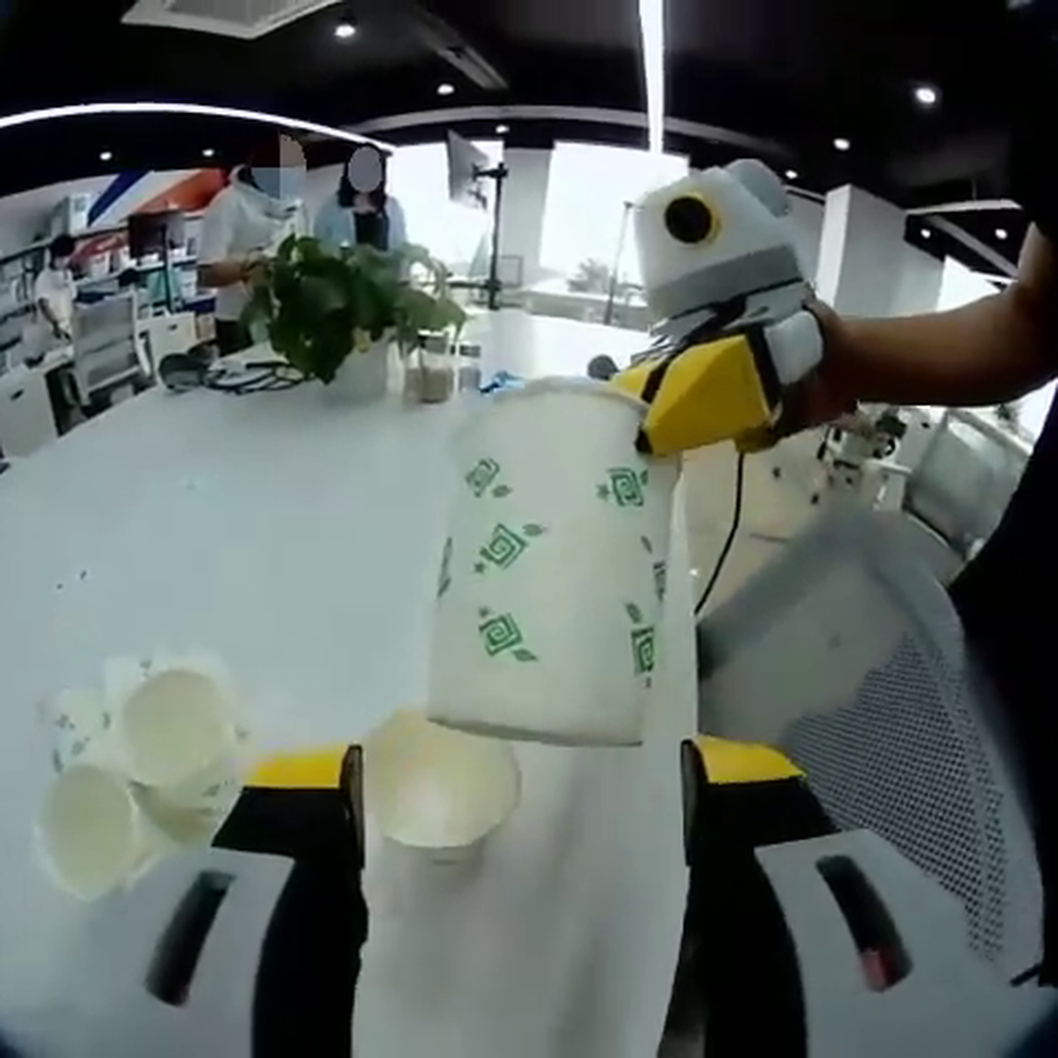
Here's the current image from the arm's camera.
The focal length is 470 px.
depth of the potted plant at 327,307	60 cm
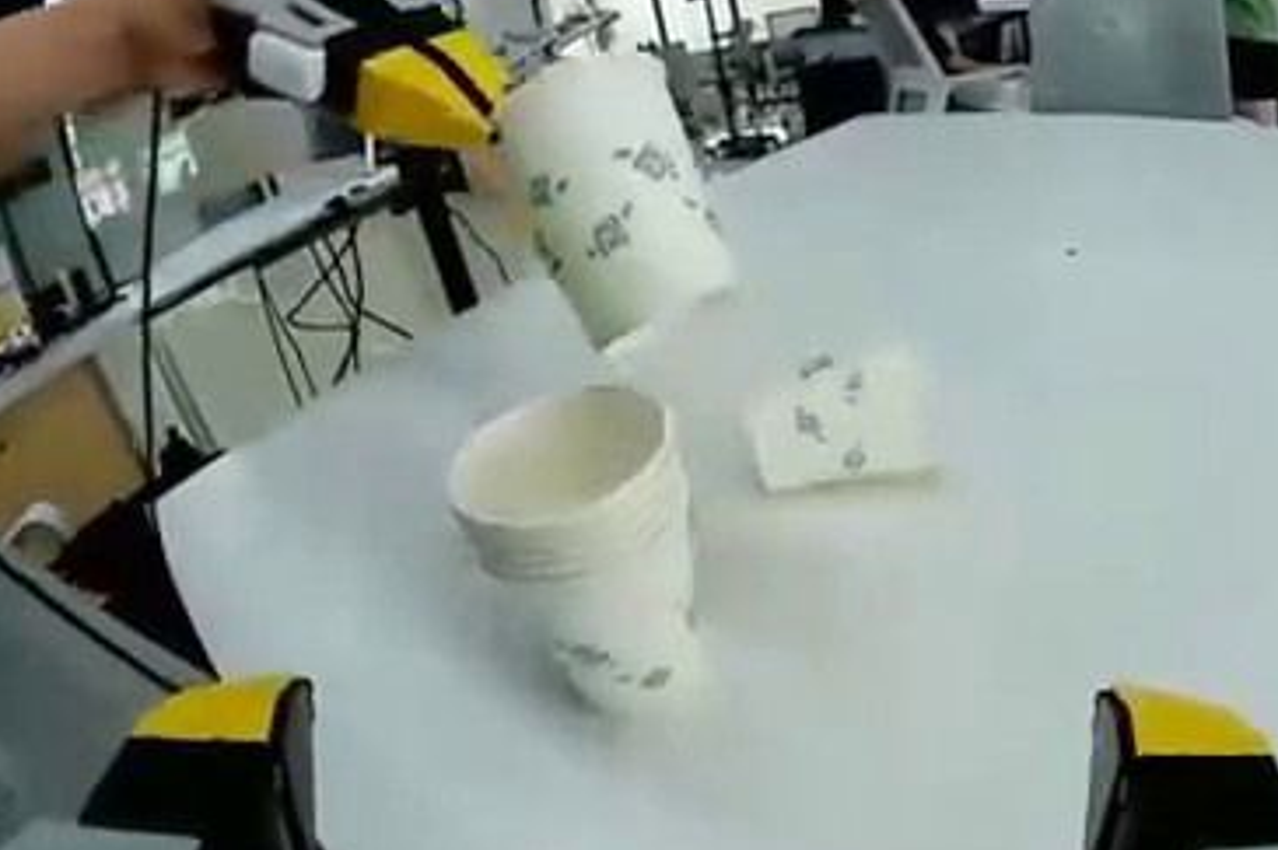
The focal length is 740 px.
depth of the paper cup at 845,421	35 cm
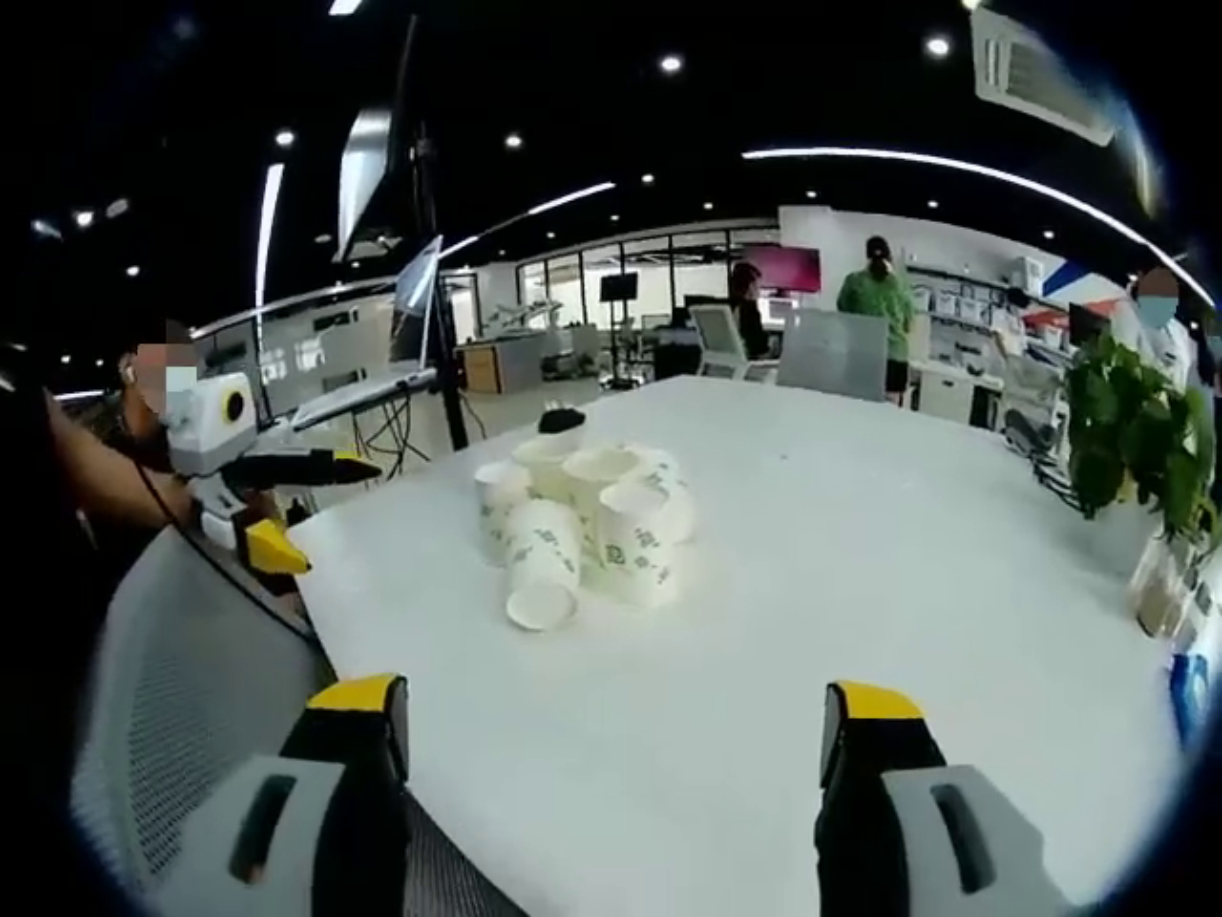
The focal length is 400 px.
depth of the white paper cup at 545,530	31 cm
